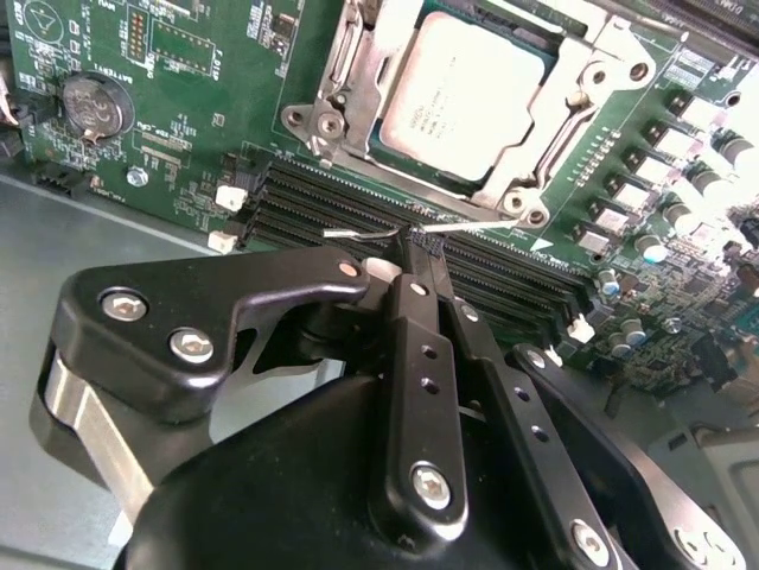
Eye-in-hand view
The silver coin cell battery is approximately 2.3 centimeters in width.
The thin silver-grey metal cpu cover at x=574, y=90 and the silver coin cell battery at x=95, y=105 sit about 15.8 centimeters from each other.
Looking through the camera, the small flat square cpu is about 14.3 centimeters away.
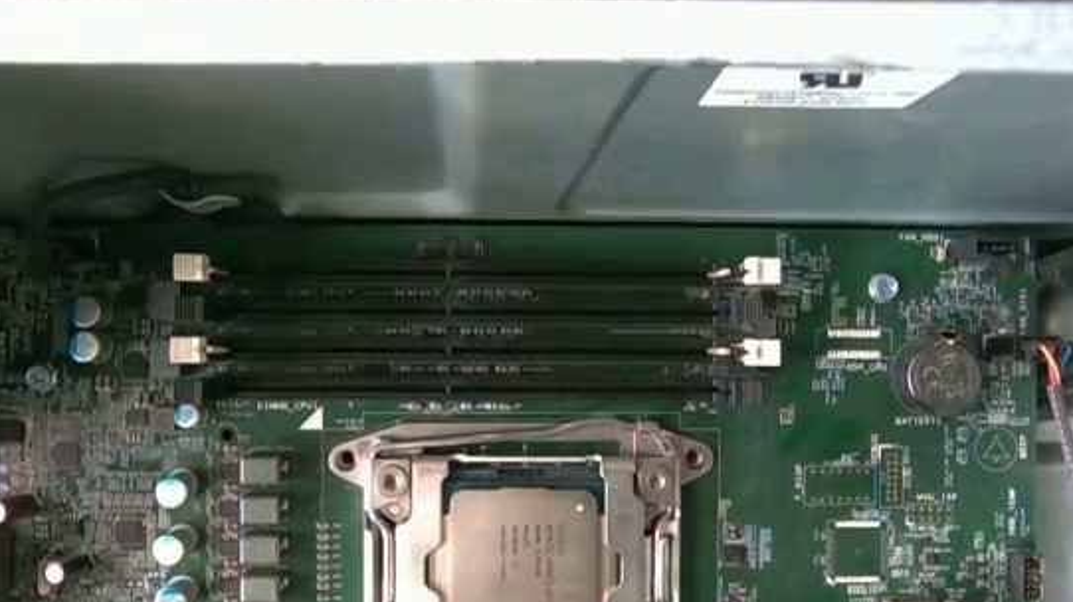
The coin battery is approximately 2.3 centimeters in width.
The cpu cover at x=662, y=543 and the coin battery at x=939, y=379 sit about 8.7 centimeters from each other.
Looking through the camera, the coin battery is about 20.9 centimeters away.
